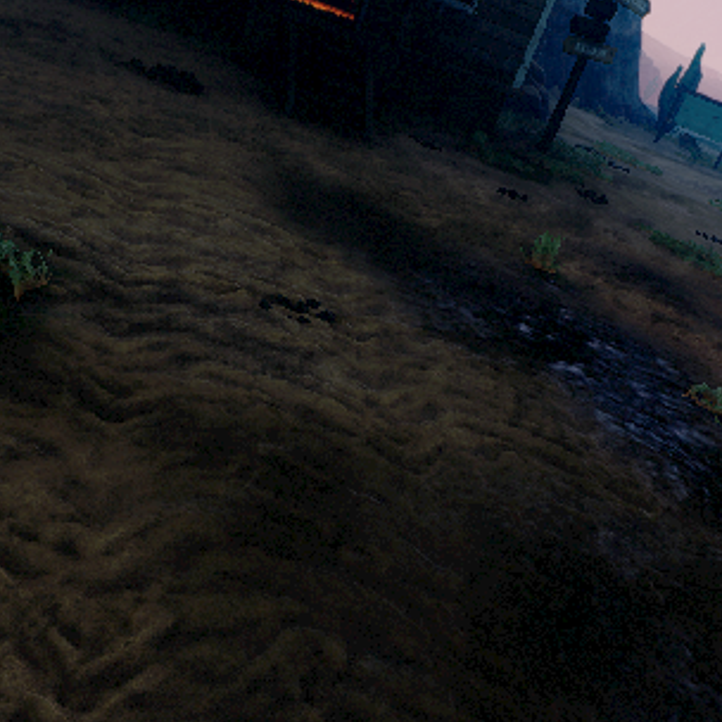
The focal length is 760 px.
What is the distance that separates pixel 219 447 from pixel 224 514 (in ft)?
1.52

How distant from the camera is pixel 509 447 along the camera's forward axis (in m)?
4.25

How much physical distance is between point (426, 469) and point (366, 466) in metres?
0.33

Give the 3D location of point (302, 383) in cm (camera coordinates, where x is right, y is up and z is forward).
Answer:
(-31, -14, 409)

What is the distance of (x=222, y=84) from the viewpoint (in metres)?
11.1

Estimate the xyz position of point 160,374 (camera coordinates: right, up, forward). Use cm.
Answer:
(-96, -8, 366)

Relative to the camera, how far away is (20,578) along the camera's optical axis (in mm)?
2360

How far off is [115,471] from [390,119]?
37.9 ft

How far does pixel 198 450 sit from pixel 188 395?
0.43 metres

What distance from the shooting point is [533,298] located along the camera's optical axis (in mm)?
7226

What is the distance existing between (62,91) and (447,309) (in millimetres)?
4636

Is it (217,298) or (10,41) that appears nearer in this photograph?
(217,298)

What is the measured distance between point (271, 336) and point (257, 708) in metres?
2.54

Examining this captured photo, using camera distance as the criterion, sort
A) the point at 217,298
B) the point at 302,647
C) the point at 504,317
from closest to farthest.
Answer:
1. the point at 302,647
2. the point at 217,298
3. the point at 504,317

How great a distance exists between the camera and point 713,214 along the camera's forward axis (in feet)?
60.2

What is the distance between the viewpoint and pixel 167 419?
338 centimetres

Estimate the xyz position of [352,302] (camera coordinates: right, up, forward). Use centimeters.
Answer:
(-6, 38, 550)

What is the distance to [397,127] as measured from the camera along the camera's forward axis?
13329mm

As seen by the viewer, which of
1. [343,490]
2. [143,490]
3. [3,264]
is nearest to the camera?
[143,490]

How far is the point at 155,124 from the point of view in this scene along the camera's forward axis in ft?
26.4

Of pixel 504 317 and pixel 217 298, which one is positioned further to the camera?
pixel 504 317

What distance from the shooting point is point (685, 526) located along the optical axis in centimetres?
411

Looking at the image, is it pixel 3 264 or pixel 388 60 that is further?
pixel 388 60
